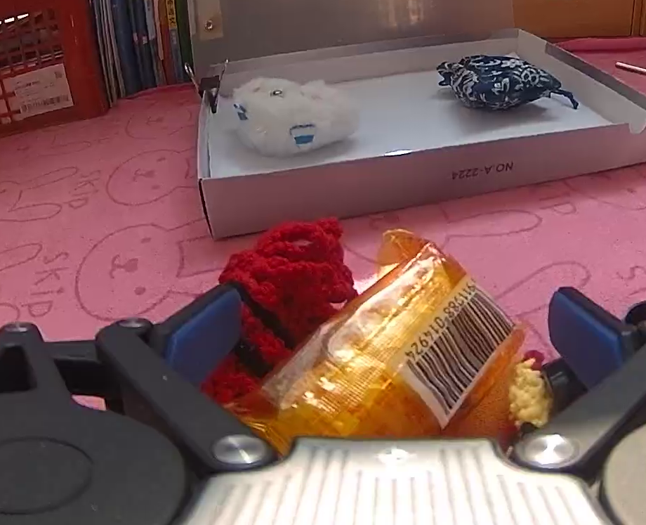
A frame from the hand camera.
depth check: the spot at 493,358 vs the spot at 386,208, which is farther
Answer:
The spot at 386,208
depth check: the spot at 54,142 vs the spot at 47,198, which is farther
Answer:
The spot at 54,142
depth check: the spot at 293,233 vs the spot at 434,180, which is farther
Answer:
The spot at 434,180
